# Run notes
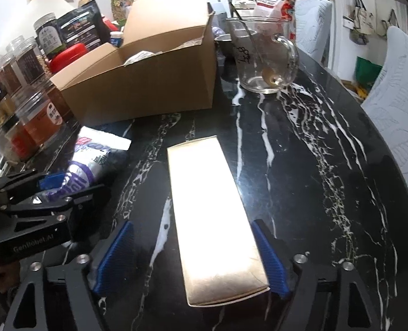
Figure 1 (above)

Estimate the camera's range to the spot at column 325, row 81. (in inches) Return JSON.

{"result_in": 10.1}

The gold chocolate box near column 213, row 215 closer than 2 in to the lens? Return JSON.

{"result": false}

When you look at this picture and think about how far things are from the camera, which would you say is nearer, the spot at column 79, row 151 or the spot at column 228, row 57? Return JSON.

{"result": "spot at column 79, row 151"}

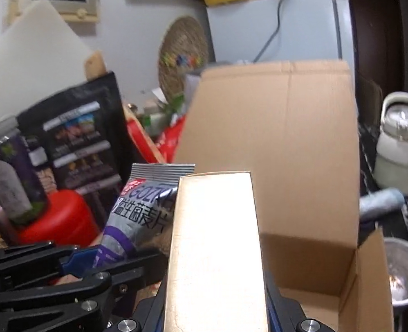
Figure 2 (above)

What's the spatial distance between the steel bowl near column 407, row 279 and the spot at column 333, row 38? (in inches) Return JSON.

{"result_in": 30.5}

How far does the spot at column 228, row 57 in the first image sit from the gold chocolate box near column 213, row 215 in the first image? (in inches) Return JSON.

{"result_in": 15.4}

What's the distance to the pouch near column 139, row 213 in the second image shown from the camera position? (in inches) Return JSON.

{"result_in": 5.5}

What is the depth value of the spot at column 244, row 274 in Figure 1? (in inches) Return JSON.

{"result_in": 2.7}

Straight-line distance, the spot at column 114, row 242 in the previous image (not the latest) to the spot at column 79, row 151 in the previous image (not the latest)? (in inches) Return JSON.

{"result_in": 4.7}

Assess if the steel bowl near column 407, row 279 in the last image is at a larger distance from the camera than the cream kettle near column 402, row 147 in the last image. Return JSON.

{"result": false}

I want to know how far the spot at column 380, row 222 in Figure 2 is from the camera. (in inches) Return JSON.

{"result_in": 13.1}

